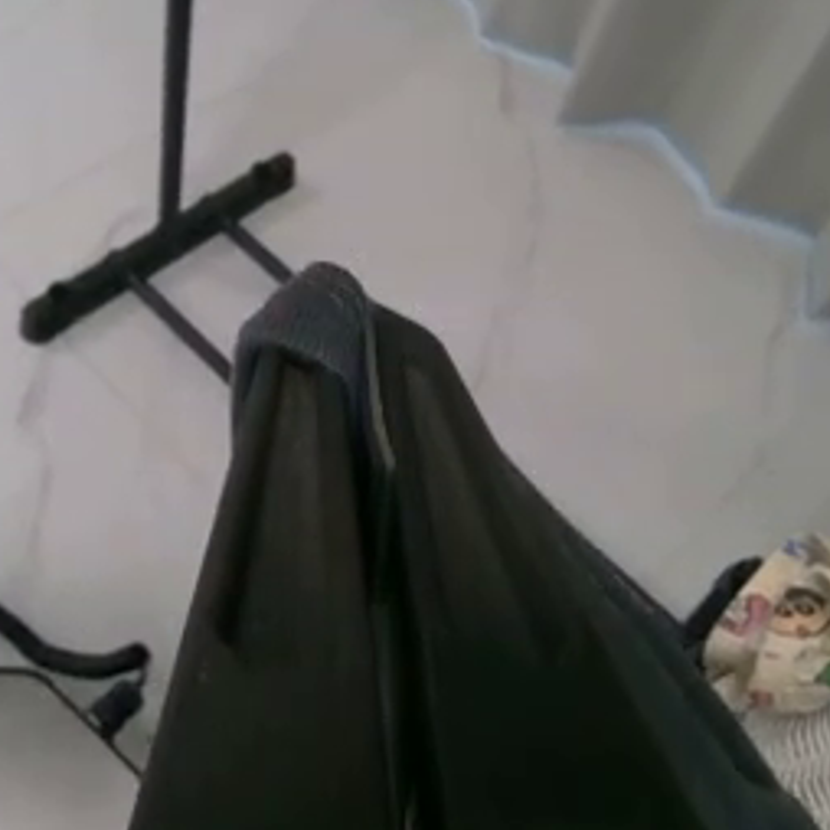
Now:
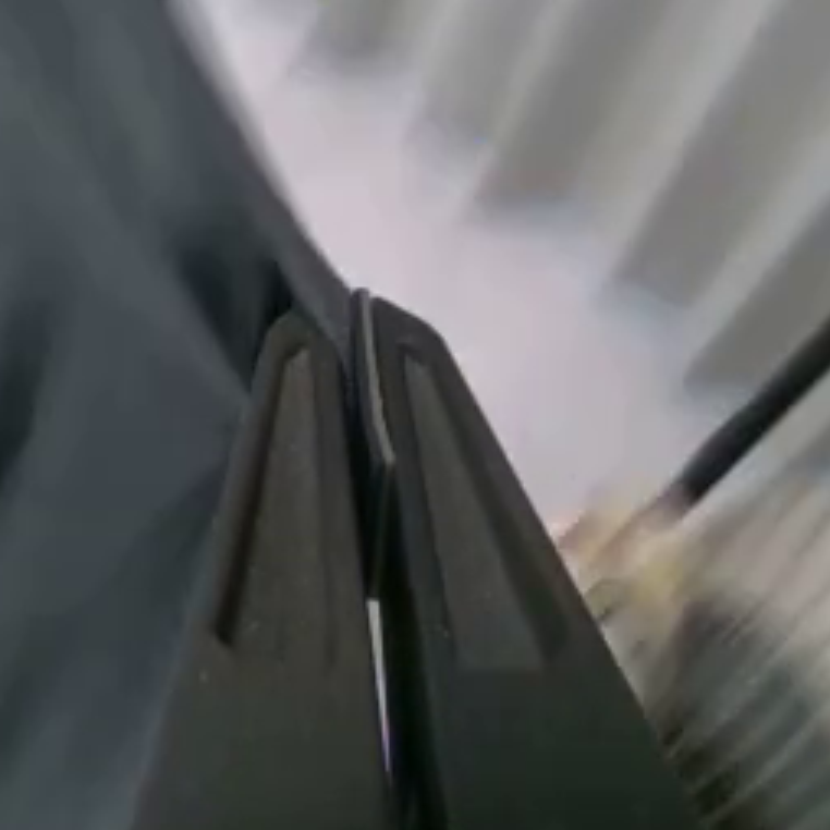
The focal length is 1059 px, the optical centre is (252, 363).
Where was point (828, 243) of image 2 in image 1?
out of view
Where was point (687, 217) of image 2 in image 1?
[817, 132]
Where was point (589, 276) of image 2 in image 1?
[697, 206]
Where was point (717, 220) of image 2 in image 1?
out of view
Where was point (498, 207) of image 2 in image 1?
[585, 135]
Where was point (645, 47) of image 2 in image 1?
out of view
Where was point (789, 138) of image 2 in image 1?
out of view
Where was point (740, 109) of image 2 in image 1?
out of view
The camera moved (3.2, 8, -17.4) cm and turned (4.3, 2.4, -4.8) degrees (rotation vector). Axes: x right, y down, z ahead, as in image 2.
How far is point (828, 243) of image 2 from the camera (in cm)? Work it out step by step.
In image 1: out of view, so can't triangulate
Depth by eye ≈ 130.8 cm
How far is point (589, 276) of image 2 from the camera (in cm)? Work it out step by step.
In image 1: (697, 206)
Lens distortion: small
With the camera's turn undone = (697, 206) rotated by (-4.3, -2.4, 4.8) degrees = (651, 323)
Shift in x = 651 - 589 = 62 px
Pixels from centre = 651 - 252 = 399 px
Depth = (focal length × move right - pixels from centre × move ahead) / shift = (1059 × 3.2 - 399 × (-17.4)) / 62 = (3388.8 - (-6942.6)) / 62 = 10331.4 / 62 = 166.6 cm
